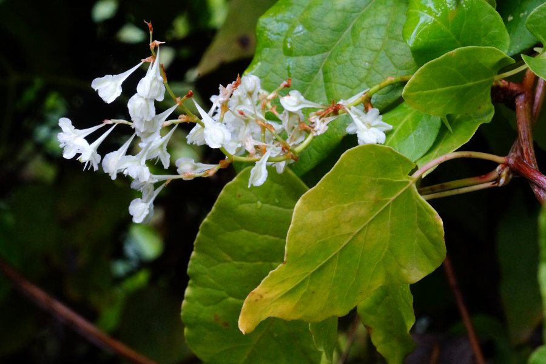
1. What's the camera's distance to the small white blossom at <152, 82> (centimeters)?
Close to 17.5 cm.
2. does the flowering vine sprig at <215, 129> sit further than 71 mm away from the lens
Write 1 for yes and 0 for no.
1
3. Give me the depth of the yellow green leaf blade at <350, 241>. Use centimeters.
About 17.9 cm from the camera.
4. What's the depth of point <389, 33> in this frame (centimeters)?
Estimated at 20.2 cm.
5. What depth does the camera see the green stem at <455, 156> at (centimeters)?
Around 18.1 cm.
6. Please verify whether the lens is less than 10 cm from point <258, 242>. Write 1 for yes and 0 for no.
0
